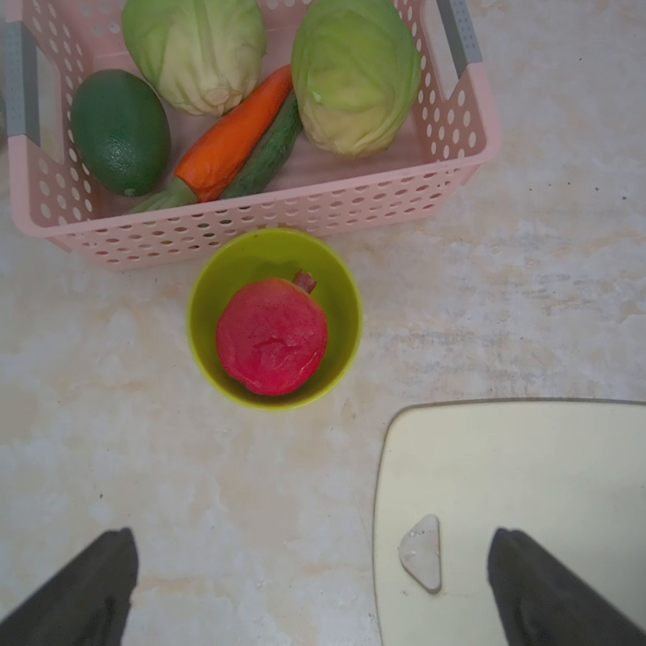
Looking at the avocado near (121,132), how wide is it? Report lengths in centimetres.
6.4 centimetres
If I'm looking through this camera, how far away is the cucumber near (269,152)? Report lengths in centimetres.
29.0 centimetres
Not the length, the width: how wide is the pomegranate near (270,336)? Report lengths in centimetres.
6.7 centimetres
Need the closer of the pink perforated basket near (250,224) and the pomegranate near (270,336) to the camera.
the pomegranate
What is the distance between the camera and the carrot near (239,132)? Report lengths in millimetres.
287 millimetres
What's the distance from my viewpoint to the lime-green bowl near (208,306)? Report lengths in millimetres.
251 millimetres
